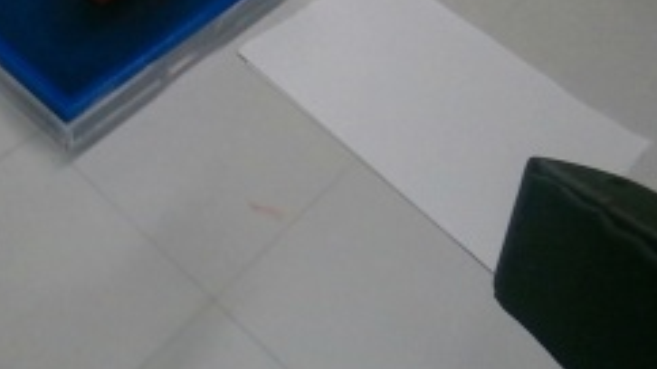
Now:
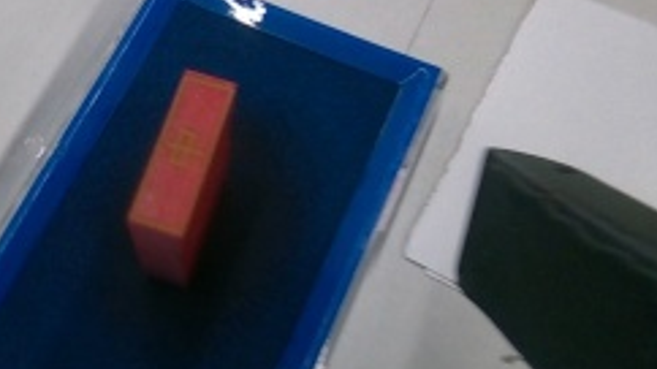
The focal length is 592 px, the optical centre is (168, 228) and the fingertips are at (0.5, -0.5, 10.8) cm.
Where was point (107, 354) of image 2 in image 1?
[41, 19]
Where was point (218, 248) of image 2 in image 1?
out of view
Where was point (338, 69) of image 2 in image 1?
out of view
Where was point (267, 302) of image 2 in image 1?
[142, 26]
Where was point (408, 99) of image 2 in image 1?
out of view
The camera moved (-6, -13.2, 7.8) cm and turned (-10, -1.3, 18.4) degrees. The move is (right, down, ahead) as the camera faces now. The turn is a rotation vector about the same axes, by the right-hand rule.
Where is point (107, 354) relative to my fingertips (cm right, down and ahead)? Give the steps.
In image 1: (41, 19)
Lens distortion: small
Without the rotation = (41, 19) rotated by (10, 1.3, -18.4) degrees = (-35, -48)
Disparity in y = -48 − 354 = -402 px
Pixels from centre = -48 − 228 = -276 px
Depth = (focal length × move down − pixels from centre × move ahead) / disparity = (592 × (-13.2) − (-276) × 7.8) / (-402) = (-7814.4 − (-2152.8)) / (-402) = -5661.6 / (-402) = 14.1 cm
Right of the camera = (x − centre x) × depth / focal length = (107 − 168) × 14.1 / 592 = -1.5 cm
Down from the camera = (y − centre y) × depth / focal length = (354 − 228) × 14.1 / 592 = 3.0 cm
Offset = (right, down, depth) − fingertips = (-1.5, 3.0, 14.1) − (0.5, -0.5, 10.8) = (-2.0, 3.5, 3.3) cm
Is that point where the fingertips would close? no
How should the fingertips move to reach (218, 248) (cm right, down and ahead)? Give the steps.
In image 1: out of view, so can't triangulate
Estimated depth ≈ 14.6 cm
Right of the camera = (x − centre x) × depth / focal length = (218 − 168) × 14.6 / 592 = 1.2 cm
Down from the camera = (y − centre y) × depth / focal length = (248 − 228) × 14.6 / 592 = 0.5 cm
Offset = (right, down, depth) − fingertips = (1.2, 0.5, 14.6) − (0.5, -0.5, 10.8) = (0.7, 1.0, 3.8) cm
Is that point where the fingertips would close? no
